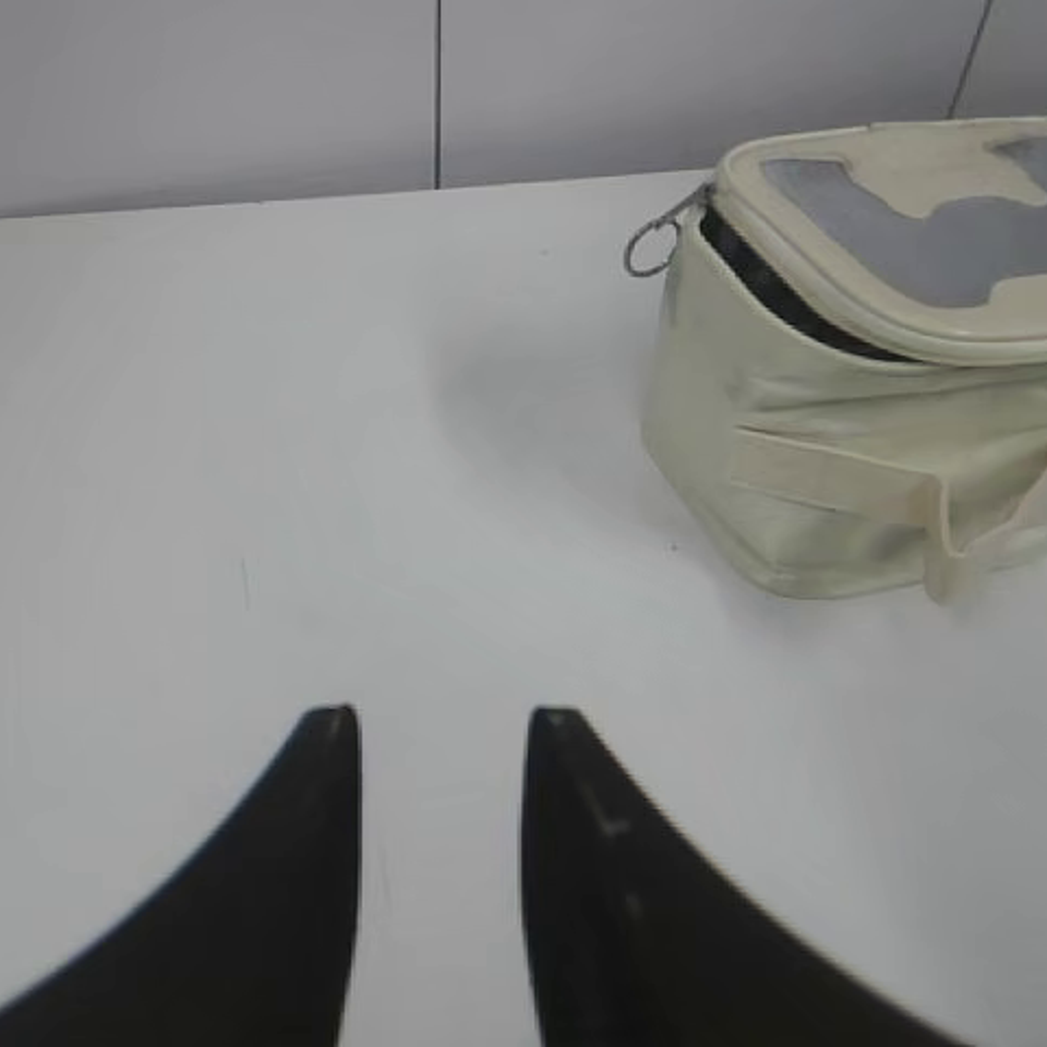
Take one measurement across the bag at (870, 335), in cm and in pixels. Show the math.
True size ≈ 19.3 cm
Edge pixels: (870, 125), (870, 592)
Size in pixels = 592 - 125 = 467 px
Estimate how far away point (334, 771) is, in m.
0.100
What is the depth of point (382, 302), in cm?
61.5
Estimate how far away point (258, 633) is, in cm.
44.0
